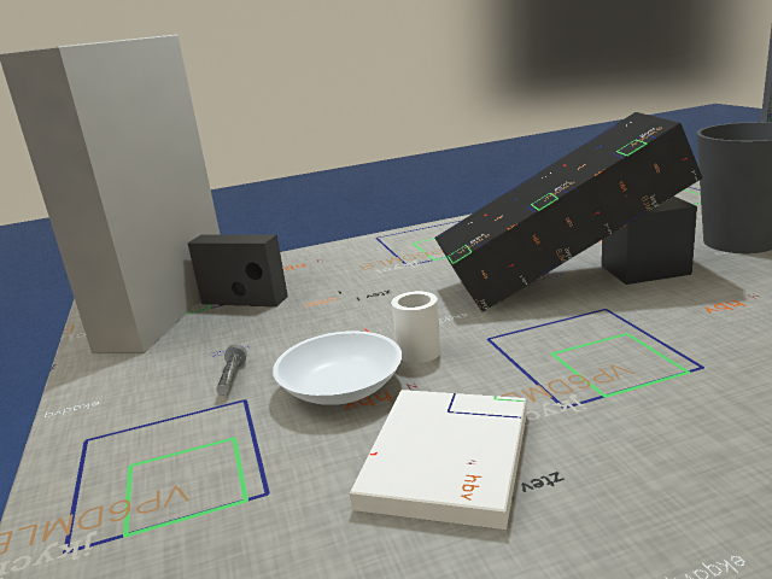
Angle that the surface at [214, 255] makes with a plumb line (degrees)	0
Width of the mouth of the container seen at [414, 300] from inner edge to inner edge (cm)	2
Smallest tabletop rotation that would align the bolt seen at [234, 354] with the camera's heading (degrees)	1
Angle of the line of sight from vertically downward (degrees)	68
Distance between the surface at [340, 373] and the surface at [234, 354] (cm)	8
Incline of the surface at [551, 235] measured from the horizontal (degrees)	90
